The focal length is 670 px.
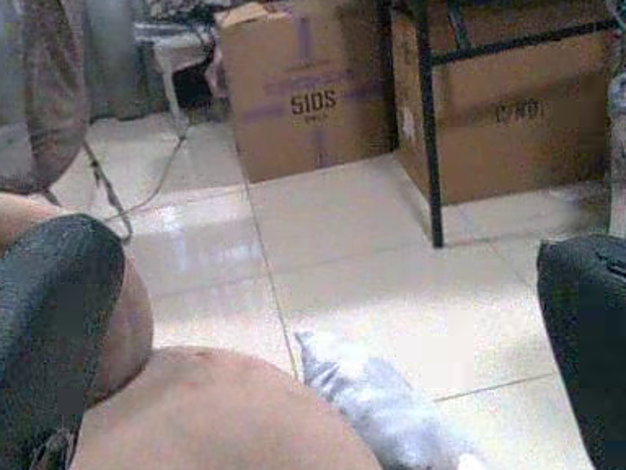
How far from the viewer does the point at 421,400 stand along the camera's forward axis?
825mm

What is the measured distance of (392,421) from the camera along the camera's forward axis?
75.6 cm

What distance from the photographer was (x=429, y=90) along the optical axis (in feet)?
4.914

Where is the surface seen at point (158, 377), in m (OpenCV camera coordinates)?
(-0.189, 0.174, 0.817)

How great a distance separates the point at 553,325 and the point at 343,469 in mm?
614

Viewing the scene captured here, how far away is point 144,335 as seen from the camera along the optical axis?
82.7 cm

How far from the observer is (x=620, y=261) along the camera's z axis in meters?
0.086

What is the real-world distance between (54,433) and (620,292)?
0.220 feet

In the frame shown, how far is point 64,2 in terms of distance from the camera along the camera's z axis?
52.49 inches

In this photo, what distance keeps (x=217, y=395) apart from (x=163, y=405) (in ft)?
0.202

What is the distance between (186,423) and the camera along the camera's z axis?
724 millimetres

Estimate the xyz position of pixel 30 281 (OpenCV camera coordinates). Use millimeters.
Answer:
(-33, 5, 75)

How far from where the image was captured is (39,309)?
0.236 feet

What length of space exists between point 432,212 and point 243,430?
1018 millimetres

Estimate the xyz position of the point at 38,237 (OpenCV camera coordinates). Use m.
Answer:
(-0.037, 0.000, 0.089)

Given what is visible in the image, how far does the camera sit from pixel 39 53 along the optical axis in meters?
1.339
